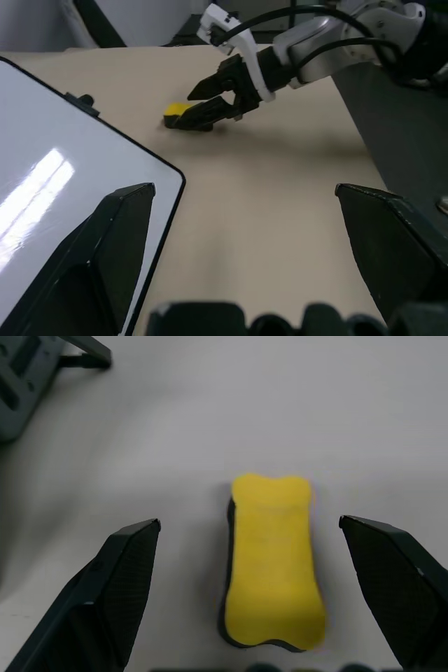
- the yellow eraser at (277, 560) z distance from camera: 11.3 centimeters
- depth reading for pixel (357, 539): 9.3 centimeters
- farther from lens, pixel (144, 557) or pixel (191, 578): Pixel (191, 578)
